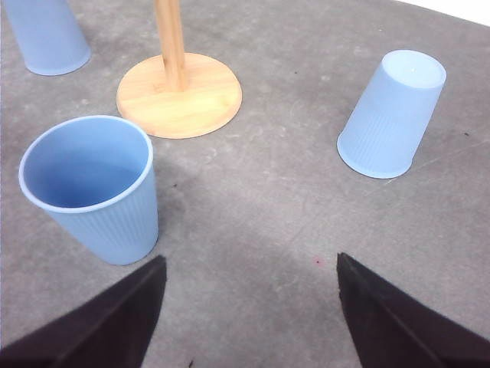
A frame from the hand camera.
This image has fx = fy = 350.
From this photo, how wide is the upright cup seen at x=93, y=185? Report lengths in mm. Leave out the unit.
108
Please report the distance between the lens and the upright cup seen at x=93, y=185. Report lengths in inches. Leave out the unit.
11.4
